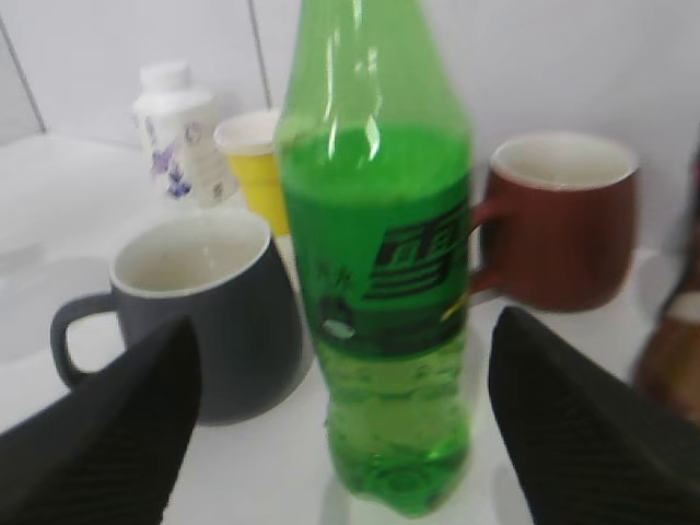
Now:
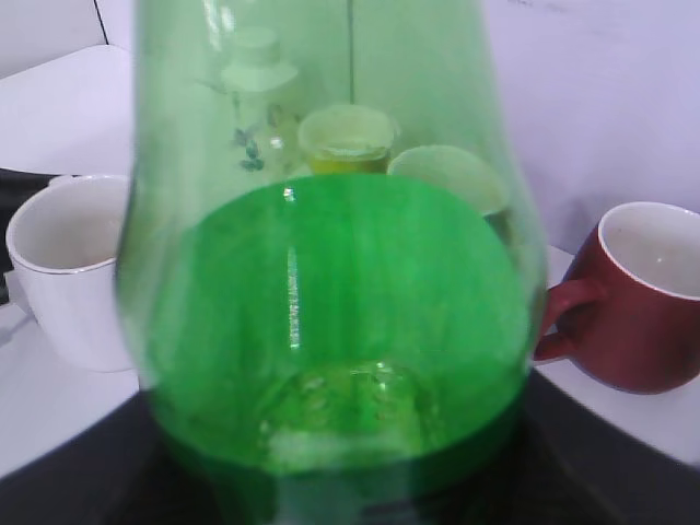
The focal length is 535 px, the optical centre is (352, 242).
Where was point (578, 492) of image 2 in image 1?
on the gripper
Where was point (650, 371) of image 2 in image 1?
[572, 281]
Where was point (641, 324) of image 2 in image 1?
[549, 228]
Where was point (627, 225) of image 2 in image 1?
[528, 158]
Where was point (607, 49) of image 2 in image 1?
[474, 14]
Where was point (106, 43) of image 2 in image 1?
[42, 130]
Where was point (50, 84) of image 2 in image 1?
out of view
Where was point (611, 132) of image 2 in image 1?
[497, 90]
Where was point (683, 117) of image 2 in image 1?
[551, 58]
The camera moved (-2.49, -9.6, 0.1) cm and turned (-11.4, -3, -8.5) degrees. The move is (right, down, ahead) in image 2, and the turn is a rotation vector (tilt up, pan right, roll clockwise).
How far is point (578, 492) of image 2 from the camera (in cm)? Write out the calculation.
Same point in image 1: it moves with the camera, so can't triangulate
Estimated depth ≈ 5.9 cm
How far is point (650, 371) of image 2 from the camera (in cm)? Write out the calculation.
Same point in image 1: (572, 281)
Lens distortion: small
Corrected for the turn = (572, 281) rotated by (11.4, 3, 8.5) degrees = (605, 209)
Shift in y = 209 − 371 = -162 px
Pixels from centre = 209 − 242 = -33 px
Depth = (focal length × move down − pixels from centre × move ahead) ÷ shift = (535 × (-9.6) − (-33) × 0.1) ÷ (-162) = (-5136 − (-3.3)) ÷ (-162) = -5132.7 ÷ (-162) = 31.7 cm
